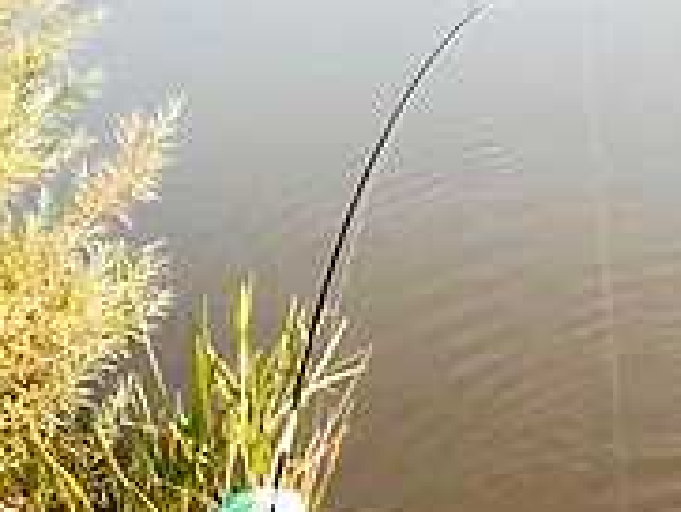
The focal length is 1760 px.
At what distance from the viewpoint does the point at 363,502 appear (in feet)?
24.3

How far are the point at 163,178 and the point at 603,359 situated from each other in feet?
10.4

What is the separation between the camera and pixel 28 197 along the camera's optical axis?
961cm

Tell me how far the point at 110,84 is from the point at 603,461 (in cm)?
542

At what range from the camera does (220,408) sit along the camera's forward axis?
6.12 m

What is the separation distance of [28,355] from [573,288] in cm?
389

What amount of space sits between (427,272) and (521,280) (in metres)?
0.50

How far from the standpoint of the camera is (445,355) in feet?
28.0

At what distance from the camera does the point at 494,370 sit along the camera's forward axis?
842cm

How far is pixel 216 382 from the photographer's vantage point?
5.98m

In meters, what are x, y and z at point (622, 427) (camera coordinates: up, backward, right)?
(-0.78, -7.95, 1.29)

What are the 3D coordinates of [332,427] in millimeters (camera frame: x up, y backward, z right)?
(-678, -6937, -29)

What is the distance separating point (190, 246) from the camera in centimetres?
971

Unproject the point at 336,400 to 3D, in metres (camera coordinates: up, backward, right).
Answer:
(-0.65, -7.87, -0.02)

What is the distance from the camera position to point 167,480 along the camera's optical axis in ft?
19.8

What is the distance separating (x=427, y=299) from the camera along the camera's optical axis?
9045mm
